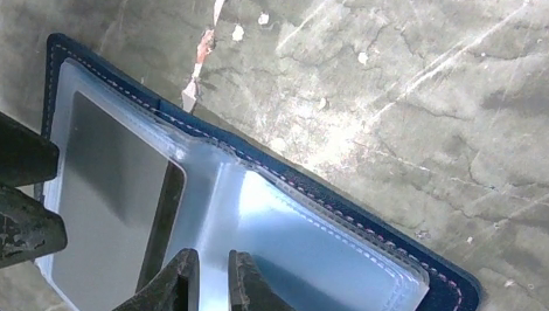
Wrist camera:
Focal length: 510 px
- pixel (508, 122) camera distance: 110 mm
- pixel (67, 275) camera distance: 192 mm
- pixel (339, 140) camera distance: 130 mm
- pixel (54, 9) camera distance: 177 mm
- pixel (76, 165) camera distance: 178 mm
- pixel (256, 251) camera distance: 144 mm
